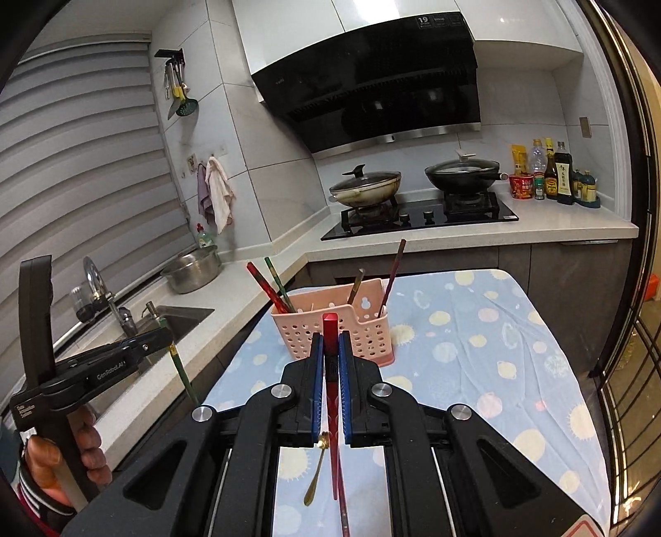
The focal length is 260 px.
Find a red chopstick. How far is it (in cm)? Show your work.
Pixel: (403, 243)
Edges: (379, 316), (404, 239)
Apparent size = sqrt((404 - 379)^2 + (316 - 239)^2) = 81 px
Physical size ≈ 13.2 cm
Depth = focal length * physical size / apparent size = 260 * 13.2 / 81 = 42.4 cm
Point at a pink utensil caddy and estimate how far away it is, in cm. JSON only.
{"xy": [370, 332], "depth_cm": 40.7}
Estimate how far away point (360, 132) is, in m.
1.109
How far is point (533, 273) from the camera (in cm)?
66.2
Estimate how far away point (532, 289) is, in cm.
68.5
